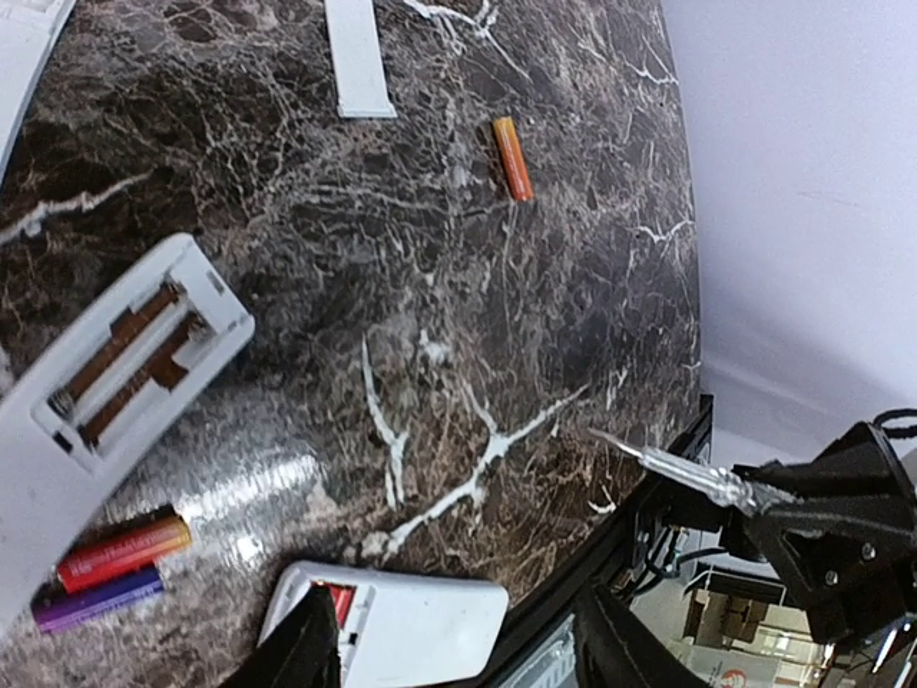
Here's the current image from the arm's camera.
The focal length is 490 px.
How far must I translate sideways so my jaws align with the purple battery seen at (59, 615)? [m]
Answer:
Left by 0.110 m.
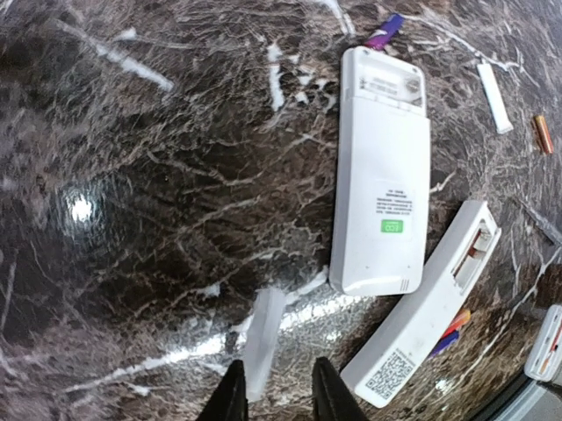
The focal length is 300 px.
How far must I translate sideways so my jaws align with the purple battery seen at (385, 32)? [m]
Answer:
Right by 0.066 m.
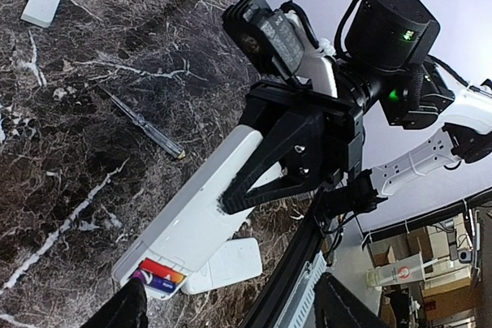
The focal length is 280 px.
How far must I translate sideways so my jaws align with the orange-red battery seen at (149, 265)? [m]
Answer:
Left by 0.050 m.
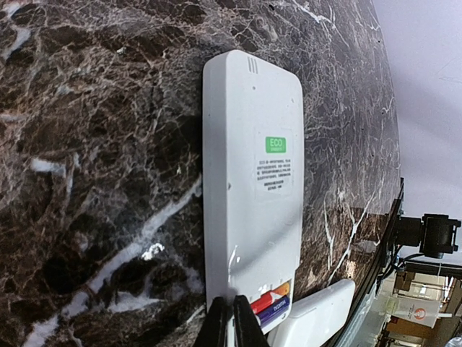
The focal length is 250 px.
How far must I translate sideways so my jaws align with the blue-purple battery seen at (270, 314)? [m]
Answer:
Right by 0.021 m.
